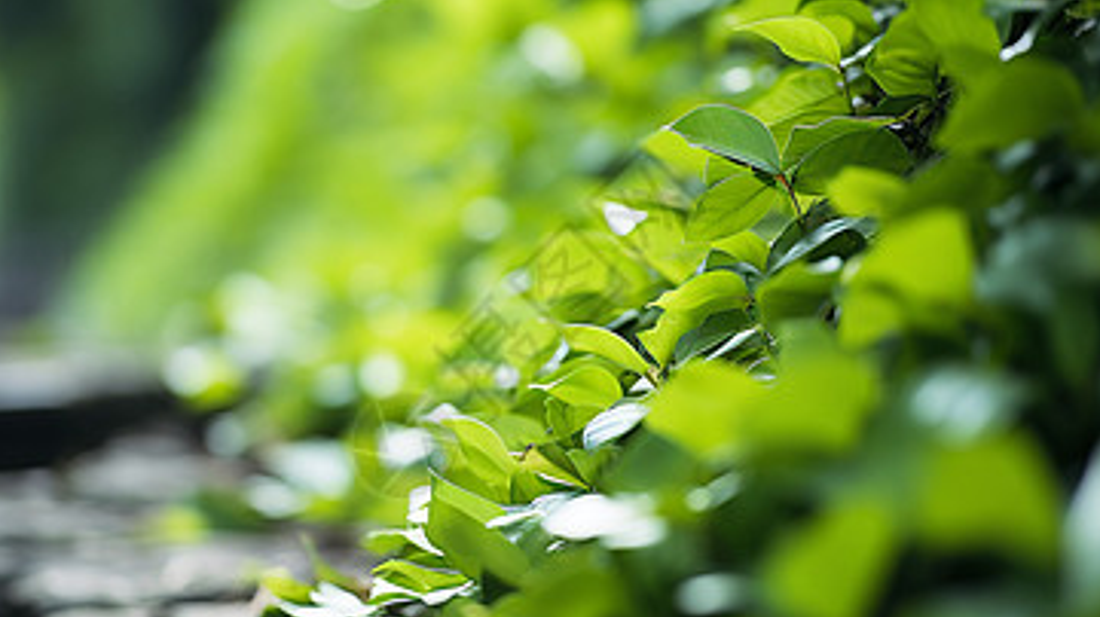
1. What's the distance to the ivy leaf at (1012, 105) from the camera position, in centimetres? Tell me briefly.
Seen from the camera, the ivy leaf at (1012, 105) lies at a depth of 63.8 centimetres.
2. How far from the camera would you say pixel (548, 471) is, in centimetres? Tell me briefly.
Relative to the camera, pixel (548, 471) sits at a depth of 83.8 centimetres.
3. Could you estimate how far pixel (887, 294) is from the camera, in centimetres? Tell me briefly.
The range from the camera to pixel (887, 294) is 64.1 centimetres.
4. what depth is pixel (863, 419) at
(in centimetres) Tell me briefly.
The range from the camera to pixel (863, 419) is 58.3 centimetres.
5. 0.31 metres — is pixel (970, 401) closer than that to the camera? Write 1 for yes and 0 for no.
0
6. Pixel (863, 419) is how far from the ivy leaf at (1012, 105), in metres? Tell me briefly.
The vector from the ivy leaf at (1012, 105) to pixel (863, 419) has a length of 0.128 metres.
